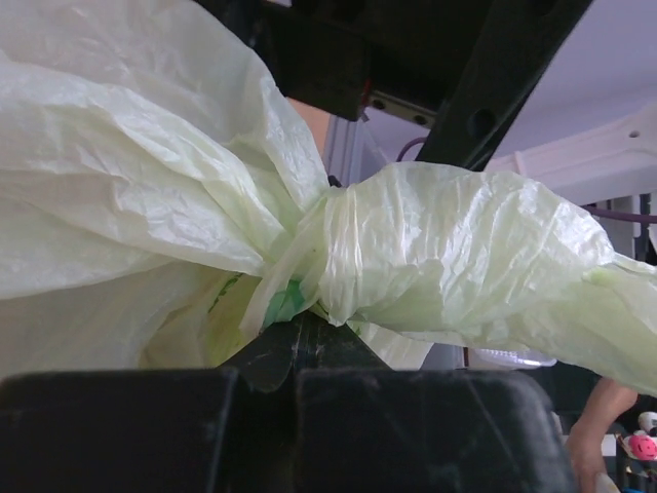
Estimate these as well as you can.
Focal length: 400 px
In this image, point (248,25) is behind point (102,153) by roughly 3.7 centimetres.
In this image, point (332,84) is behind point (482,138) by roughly 4.6 centimetres.
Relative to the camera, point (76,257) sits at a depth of 11.7 centimetres.
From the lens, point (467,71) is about 11.1 centimetres away.
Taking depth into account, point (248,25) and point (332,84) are 3.9 centimetres apart.
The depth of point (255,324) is 10.9 centimetres.
